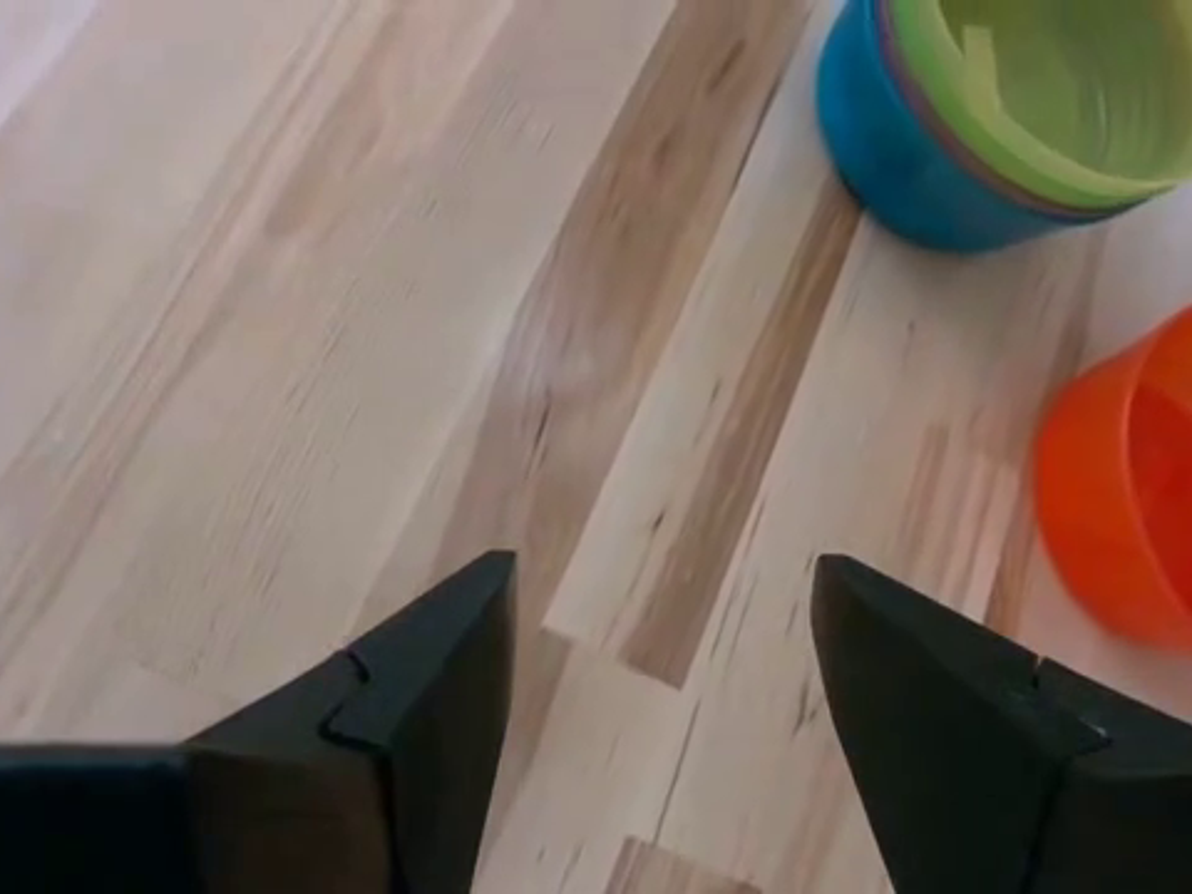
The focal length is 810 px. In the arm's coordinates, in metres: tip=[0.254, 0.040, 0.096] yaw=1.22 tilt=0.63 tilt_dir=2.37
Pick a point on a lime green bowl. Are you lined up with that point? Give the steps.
Lime green bowl: pixel (1088, 90)
Going straight down, the gripper lands at: (525, 615)
Error right in the picture ≈ 0.173 m
Error up in the picture ≈ 0.164 m
Picture right, in the arm's axes = (cos(yaw), sin(yaw)) = (cos(1.22), sin(1.22)) = (0.344, 0.939)
Picture up, in the arm's axes = (-sin(yaw), cos(yaw)) = (-0.939, 0.344)
Move = error right × picture right + error up × picture up = 0.173 × (0.344, 0.939) + 0.164 × (-0.939, 0.344) = (-0.094, 0.219) m
Goal = tip + move = (0.254, 0.040) + (-0.094, 0.219) = (0.160, 0.259) m
Length of the move = √((-0.094)² + 0.219²) = 0.238 m
Lined up (within 0.02 m)? 0.238 ≥ 0.02, so no
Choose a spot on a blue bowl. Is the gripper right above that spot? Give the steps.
Blue bowl: pixel (917, 189)
Going straight down, the gripper lands at: (525, 615)
Error right in the picture ≈ 0.112 m
Error up in the picture ≈ 0.125 m
Picture right, in the arm's axes = (cos(yaw), sin(yaw)) = (cos(1.22), sin(1.22)) = (0.344, 0.939)
Picture up, in the arm's axes = (-sin(yaw), cos(yaw)) = (-0.939, 0.344)
Move = error right × picture right + error up × picture up = 0.112 × (0.344, 0.939) + 0.125 × (-0.939, 0.344) = (-0.079, 0.148) m
Goal = tip + move = (0.254, 0.040) + (-0.079, 0.148) = (0.175, 0.188) m
Length of the move = √((-0.079)² + 0.148²) = 0.168 m
Lined up (within 0.02 m)? 0.168 ≥ 0.02, so no
